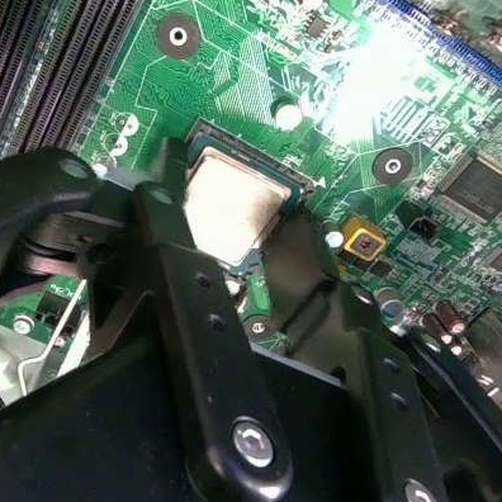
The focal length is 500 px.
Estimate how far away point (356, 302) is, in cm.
11.7
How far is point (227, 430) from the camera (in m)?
0.06
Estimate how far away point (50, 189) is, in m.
0.10
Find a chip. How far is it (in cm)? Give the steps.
Location: (481, 189)
Edge pixels: (463, 212), (497, 165)
Apparent size = √((497 - 463)² + (212 - 165)²) = 58 px
True size ≈ 1.7 cm
Distance = focal length × true size / apparent size = 500 × 1.7 / 58 = 14.7 cm
